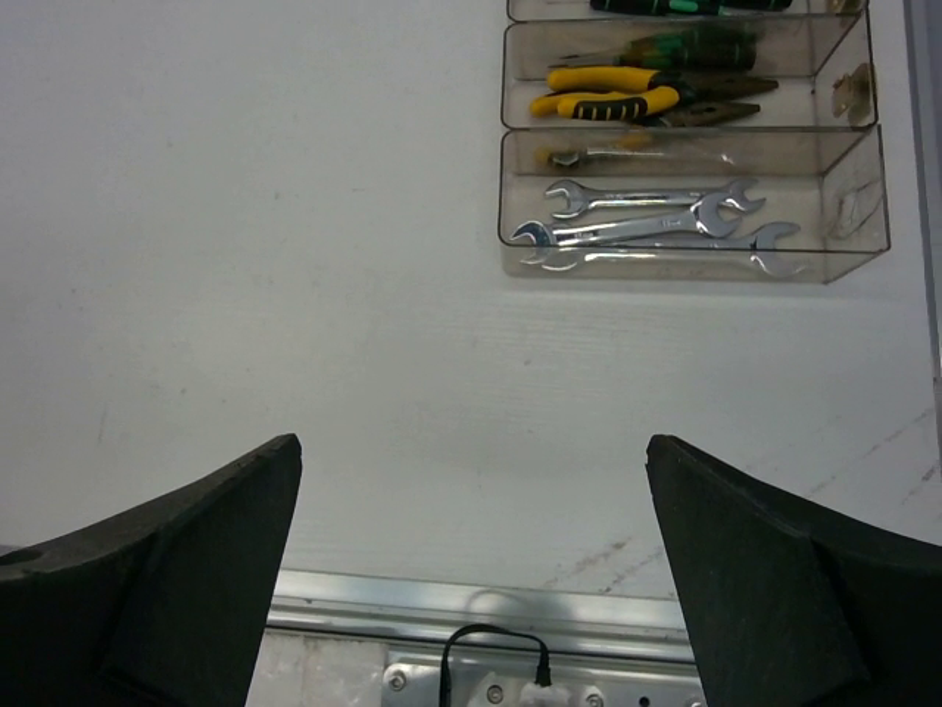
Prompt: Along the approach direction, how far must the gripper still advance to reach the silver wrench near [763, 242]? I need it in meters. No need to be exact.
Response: 0.24 m

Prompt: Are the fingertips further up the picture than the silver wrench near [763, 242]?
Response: no

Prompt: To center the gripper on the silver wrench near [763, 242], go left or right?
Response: right

